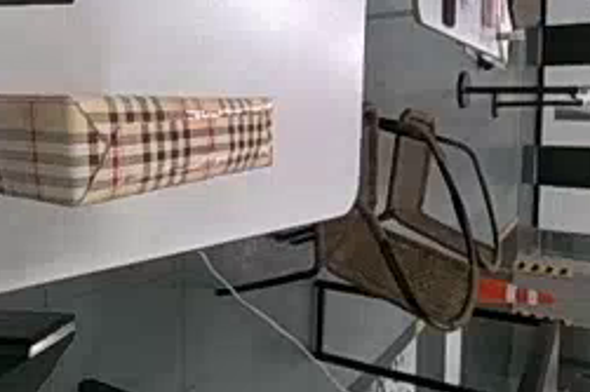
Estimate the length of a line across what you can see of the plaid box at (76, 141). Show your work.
Actual span ~ 2.9 cm
Opposite edges: (75, 205), (77, 97)
Apparent span = sqrt((77 - 75)**2 + (205 - 97)**2) = 108 px
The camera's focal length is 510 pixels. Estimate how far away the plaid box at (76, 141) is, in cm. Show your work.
Depth = focal length * actual span / apparent span = 510 * 2.9 / 108 = 13.7 cm
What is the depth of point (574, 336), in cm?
979.3
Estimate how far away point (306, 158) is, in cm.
46.2
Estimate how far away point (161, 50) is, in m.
0.304
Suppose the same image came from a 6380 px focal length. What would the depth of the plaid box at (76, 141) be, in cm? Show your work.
Depth = focal length * actual span / apparent span = 6380 * 2.9 / 108 = 171.3 cm
